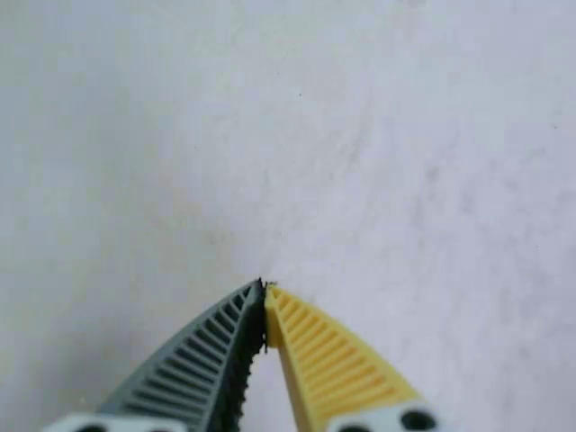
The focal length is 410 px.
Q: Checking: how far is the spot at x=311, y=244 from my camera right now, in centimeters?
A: It's 19.9 cm away.
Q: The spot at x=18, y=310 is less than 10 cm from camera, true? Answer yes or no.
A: no
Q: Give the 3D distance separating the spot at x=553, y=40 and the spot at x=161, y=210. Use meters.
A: ~0.246 m
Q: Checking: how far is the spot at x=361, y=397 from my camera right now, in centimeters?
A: Close to 8.4 cm.
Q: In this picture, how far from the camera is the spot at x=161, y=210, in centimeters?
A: Maybe 20.7 cm.
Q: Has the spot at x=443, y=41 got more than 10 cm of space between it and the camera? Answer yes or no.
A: yes
